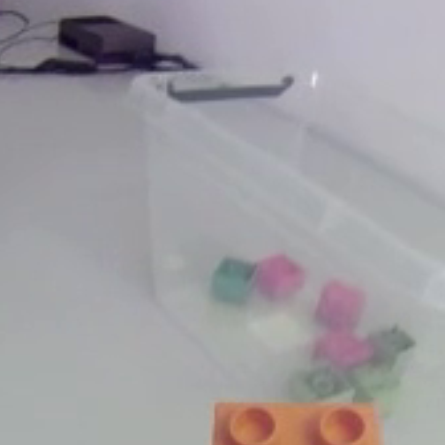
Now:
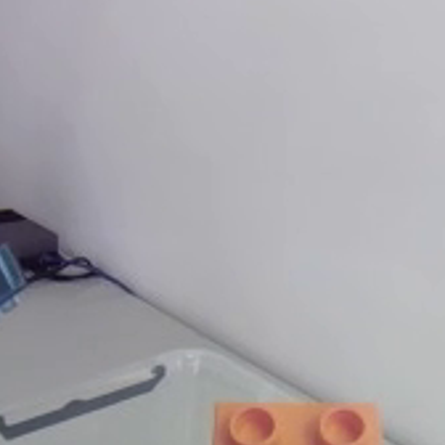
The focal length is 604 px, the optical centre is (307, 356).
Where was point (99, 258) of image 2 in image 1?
[192, 54]
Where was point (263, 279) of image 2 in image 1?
[352, 70]
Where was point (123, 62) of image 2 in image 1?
out of view
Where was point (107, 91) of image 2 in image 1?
out of view
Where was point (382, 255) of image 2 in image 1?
out of view
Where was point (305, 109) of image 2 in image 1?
out of view
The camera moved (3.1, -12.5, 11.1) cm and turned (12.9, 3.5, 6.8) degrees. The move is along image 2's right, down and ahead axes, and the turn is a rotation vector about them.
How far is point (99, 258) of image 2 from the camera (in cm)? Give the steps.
In image 1: (192, 54)
Lens distortion: too large to triangulate
Estimated depth ≈ 101.0 cm
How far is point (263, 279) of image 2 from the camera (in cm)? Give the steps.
In image 1: (352, 70)
Lens distortion: too large to triangulate
Estimated depth ≈ 75.2 cm
